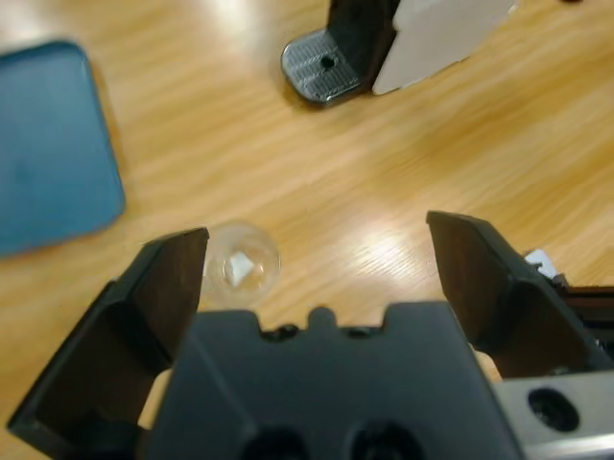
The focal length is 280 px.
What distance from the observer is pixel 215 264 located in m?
0.310

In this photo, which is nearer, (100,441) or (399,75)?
(100,441)

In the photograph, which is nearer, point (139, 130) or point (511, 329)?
point (511, 329)

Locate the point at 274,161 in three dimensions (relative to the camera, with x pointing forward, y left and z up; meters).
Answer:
(0.336, 0.046, 0.103)

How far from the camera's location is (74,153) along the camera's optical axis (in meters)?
0.303

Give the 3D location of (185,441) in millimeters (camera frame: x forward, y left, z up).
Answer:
(41, 19, -28)

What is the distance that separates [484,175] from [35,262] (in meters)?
0.526

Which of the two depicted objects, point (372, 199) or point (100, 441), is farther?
point (372, 199)

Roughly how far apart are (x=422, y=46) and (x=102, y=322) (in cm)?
37.5

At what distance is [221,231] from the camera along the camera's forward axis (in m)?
0.315

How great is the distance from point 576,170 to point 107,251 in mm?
607

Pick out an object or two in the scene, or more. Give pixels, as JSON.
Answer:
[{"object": "glass tumbler", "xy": [241, 267]}]

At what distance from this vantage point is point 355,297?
0.327 metres

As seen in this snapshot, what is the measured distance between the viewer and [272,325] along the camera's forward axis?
30.9cm

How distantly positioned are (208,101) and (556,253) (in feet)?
1.587

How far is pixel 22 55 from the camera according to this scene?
302 mm

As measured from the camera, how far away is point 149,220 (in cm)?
30.5

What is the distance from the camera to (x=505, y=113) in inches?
15.49
